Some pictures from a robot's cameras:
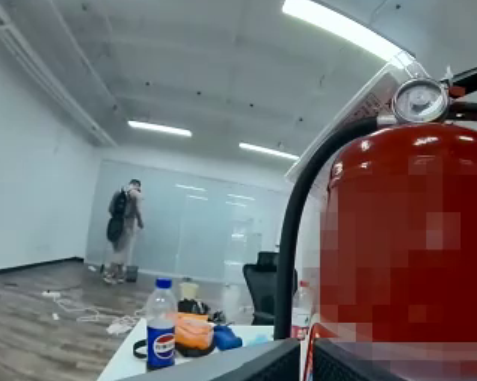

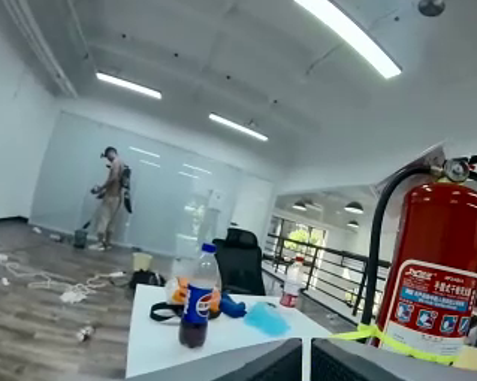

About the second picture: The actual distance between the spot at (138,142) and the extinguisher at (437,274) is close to five hundred fifty-five centimetres.
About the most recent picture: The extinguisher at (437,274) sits eighteen centimetres from the camera.
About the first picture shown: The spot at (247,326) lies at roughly seventy-six centimetres from the camera.
